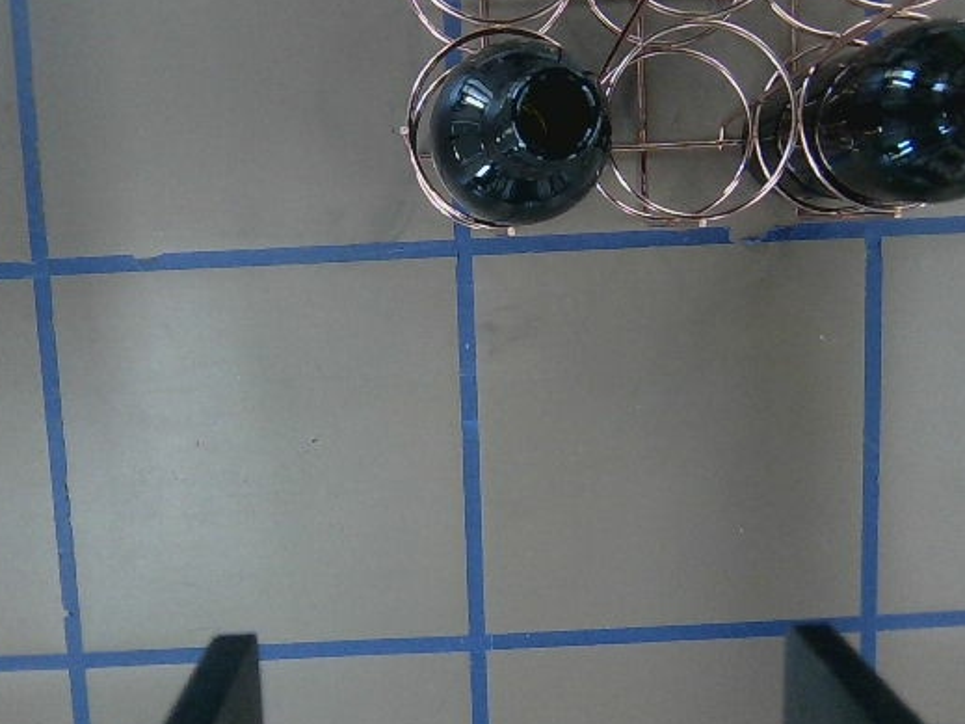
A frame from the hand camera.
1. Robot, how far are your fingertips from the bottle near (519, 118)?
142 mm
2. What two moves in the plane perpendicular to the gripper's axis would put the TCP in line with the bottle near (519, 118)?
6 mm to the right; 110 mm up
